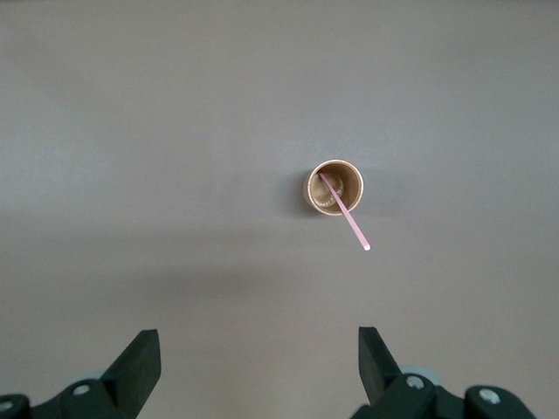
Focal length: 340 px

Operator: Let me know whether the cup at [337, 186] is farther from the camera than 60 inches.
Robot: No.
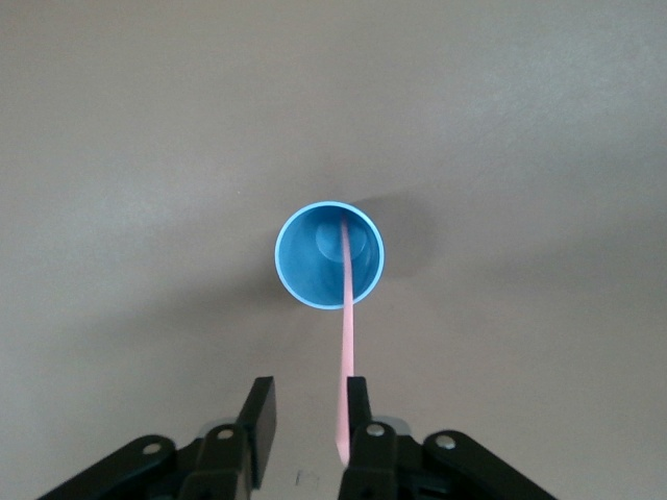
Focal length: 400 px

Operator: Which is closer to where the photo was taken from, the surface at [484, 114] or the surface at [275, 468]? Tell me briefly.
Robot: The closer one is the surface at [484, 114].
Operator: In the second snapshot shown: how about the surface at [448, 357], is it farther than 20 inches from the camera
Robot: No.
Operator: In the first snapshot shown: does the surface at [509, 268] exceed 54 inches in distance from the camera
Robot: No.
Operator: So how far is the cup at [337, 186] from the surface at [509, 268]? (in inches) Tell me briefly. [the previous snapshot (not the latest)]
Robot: Approximately 14.3 inches.
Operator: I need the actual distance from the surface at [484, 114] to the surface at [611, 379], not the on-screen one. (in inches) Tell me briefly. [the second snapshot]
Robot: About 11.1 inches apart.
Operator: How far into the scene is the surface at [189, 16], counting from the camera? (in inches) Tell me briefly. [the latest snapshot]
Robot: About 14.6 inches.
